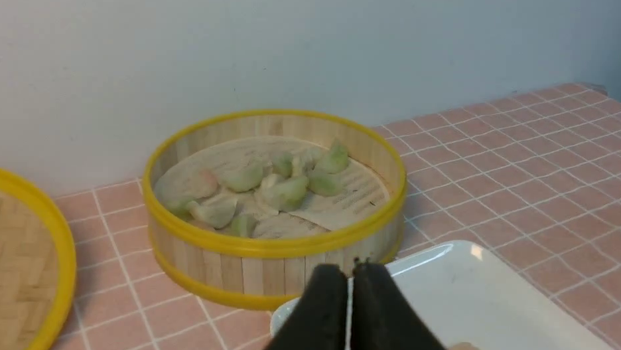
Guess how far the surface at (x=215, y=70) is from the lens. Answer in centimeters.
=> 68.8 cm
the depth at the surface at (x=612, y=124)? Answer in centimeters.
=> 85.8 cm
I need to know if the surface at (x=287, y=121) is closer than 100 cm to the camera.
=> Yes
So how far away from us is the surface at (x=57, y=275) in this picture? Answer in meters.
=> 0.527 m
